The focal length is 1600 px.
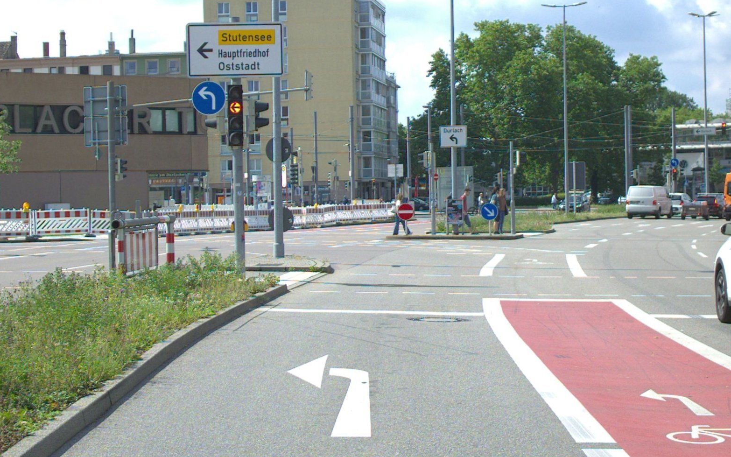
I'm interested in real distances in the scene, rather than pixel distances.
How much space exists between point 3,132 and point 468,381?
187ft

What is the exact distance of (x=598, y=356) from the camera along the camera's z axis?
50.2ft

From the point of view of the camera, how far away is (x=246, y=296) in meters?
20.5

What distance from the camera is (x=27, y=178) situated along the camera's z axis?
246ft

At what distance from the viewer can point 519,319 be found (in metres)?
19.9

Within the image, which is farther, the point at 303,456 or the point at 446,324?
the point at 446,324

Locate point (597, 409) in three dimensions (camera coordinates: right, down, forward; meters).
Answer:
(1.65, 1.28, 11.44)

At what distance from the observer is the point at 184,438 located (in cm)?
985

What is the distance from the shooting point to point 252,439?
9.94 meters

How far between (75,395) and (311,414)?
161 cm

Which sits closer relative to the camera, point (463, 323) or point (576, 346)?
point (576, 346)

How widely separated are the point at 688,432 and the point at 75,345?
15.8 ft

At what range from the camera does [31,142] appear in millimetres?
66850

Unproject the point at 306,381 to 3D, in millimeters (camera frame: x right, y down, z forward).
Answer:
(-477, 1228, 12917)

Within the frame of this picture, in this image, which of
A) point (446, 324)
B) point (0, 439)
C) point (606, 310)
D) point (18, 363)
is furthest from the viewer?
point (606, 310)

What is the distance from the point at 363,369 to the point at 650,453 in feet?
15.4

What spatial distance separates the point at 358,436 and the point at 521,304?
12855 millimetres

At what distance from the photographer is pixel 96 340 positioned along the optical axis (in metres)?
12.9

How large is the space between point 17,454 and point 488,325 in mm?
10790

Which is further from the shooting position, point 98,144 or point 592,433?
point 98,144

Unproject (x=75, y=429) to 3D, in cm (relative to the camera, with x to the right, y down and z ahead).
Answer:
(-173, 119, 950)

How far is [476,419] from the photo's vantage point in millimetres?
11007

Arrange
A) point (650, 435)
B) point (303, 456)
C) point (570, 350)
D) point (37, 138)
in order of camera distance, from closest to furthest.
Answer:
point (303, 456), point (650, 435), point (570, 350), point (37, 138)
